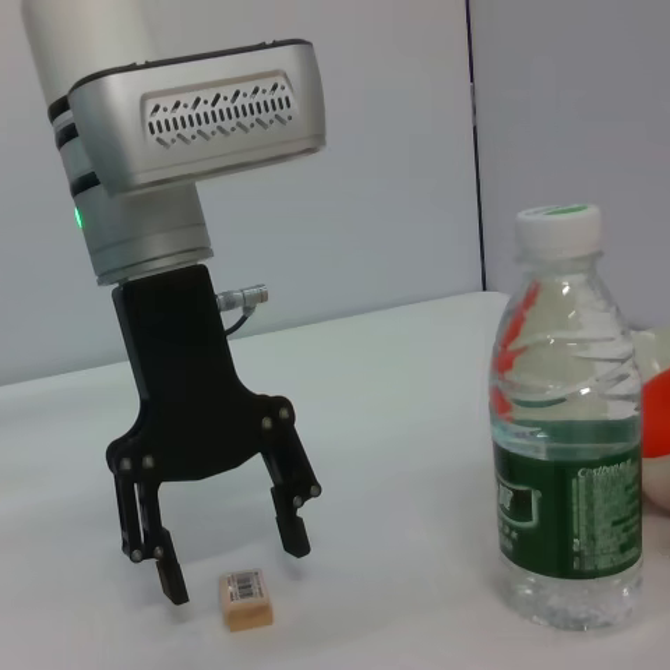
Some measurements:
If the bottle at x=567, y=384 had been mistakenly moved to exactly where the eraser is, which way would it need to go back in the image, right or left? right
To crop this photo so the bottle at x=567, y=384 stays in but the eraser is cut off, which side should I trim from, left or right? left
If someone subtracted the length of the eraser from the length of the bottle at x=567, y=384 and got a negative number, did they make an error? yes
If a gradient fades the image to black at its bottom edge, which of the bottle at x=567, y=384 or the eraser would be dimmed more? the eraser
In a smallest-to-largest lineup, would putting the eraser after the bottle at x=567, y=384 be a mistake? yes
